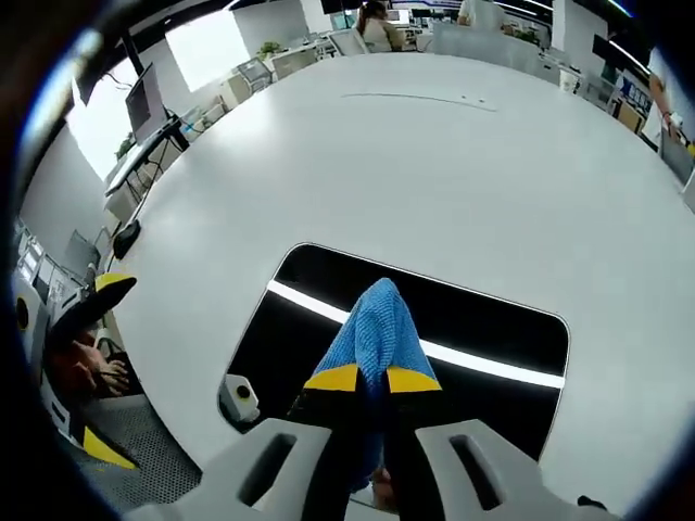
> Please tell me the depth of pixel <186, 147> as seen from the camera. Use cm.
around 59.7 centimetres
> How far away does pixel <354, 380> sit from the point where this was shot (cm)?
around 8.5 centimetres
> Give the depth of pixel <480, 100> relative to the camera. Use cm.
around 29.8 centimetres
